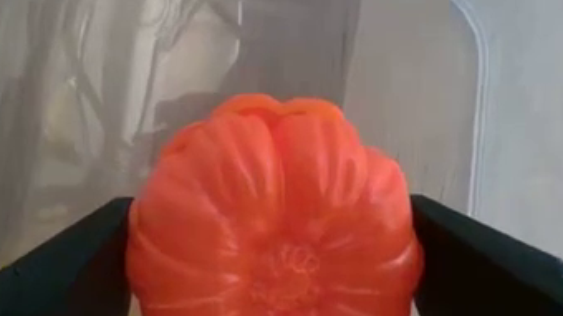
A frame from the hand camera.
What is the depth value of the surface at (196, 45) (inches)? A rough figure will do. 5
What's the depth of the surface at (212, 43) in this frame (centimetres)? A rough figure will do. 13
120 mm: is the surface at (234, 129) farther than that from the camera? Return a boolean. False
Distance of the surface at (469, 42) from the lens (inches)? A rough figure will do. 6
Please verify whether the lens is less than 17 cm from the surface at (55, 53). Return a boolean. True
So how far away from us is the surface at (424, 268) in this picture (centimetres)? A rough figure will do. 10
